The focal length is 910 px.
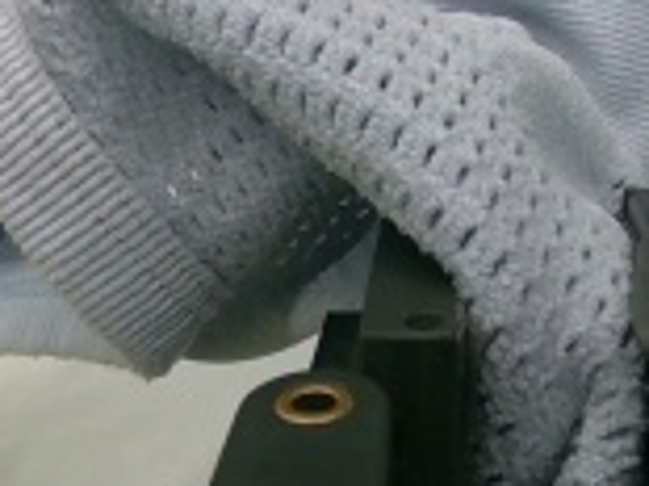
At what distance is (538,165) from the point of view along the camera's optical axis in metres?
0.096

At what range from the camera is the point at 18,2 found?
108 mm

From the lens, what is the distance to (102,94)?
109mm

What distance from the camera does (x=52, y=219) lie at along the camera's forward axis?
109mm

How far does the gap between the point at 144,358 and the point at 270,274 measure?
0.068 ft

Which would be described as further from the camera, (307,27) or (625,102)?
(625,102)

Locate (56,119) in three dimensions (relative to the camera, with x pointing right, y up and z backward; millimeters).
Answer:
(-29, 13, -107)

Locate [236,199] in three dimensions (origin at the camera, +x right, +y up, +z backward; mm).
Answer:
(-10, 5, -116)

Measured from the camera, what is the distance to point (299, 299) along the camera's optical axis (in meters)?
0.141

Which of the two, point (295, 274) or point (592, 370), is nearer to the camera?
point (592, 370)

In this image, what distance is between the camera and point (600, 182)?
0.117 metres

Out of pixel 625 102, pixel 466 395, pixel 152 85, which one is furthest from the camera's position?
pixel 625 102

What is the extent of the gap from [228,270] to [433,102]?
3.9cm

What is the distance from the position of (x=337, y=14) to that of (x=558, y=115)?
0.095 feet

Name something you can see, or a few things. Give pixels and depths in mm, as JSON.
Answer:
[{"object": "ribbed hem", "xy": [43, 157], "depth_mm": 108}]

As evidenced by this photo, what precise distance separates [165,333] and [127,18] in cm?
3.9

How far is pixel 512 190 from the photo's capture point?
0.307ft

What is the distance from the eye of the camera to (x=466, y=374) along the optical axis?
0.292 ft
